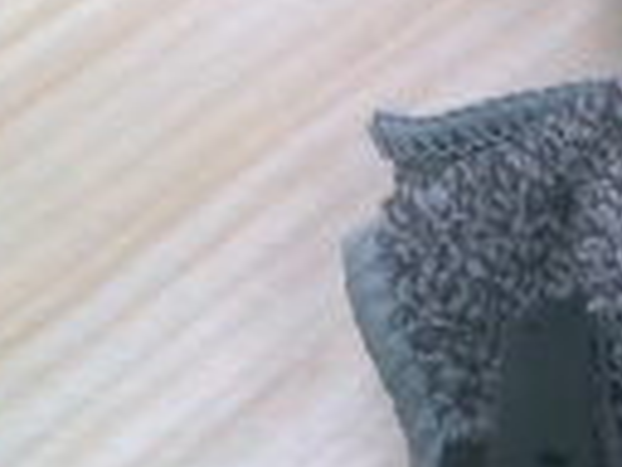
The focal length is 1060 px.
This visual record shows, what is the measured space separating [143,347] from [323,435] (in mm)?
27

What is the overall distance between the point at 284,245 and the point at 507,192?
47mm

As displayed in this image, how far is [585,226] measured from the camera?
0.10m

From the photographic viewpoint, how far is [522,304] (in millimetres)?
109

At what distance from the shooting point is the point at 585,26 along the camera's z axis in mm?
154

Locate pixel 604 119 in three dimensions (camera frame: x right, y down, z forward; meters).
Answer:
(0.030, -0.012, 0.105)

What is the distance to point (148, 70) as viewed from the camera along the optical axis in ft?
0.54

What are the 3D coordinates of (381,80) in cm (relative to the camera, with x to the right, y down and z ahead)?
(1.1, -2.2, 15.7)

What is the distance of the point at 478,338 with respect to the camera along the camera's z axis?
0.11m

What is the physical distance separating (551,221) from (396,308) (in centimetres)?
1.9

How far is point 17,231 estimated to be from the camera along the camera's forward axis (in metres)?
0.16

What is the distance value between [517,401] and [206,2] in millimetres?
101

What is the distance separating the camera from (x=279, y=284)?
14.9cm

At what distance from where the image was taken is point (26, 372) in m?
0.15

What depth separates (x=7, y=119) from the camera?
0.17 meters

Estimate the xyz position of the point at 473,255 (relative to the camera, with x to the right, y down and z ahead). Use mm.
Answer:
(17, 2, 112)
